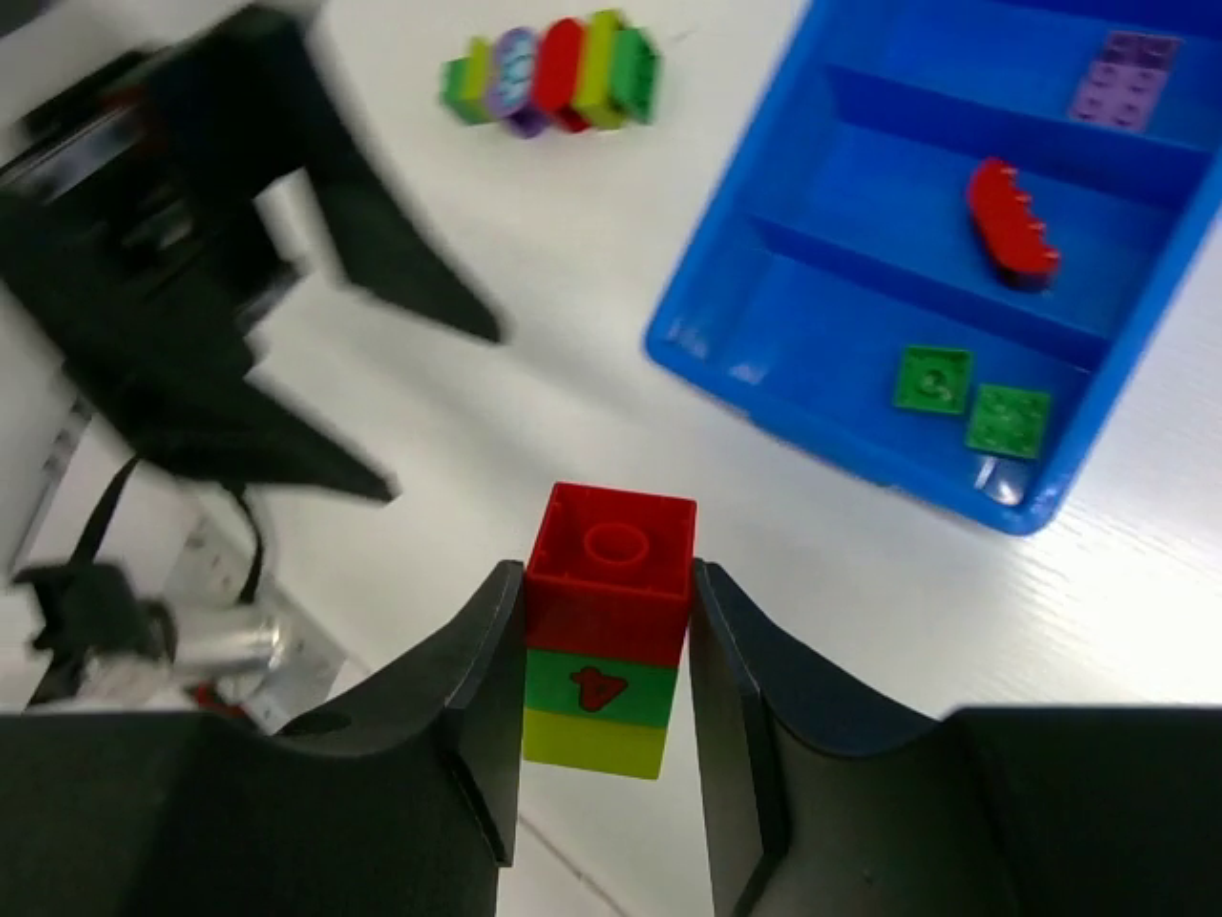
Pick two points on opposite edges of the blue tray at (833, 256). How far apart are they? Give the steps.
Physical span ≈ 19.6 cm
Edge pixels: (764, 101), (1167, 303)
Apparent span = √((1167 − 764)² + (303 − 101)²) = 451 px
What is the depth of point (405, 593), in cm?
52.8
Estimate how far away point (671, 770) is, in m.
0.429
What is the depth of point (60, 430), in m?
0.746
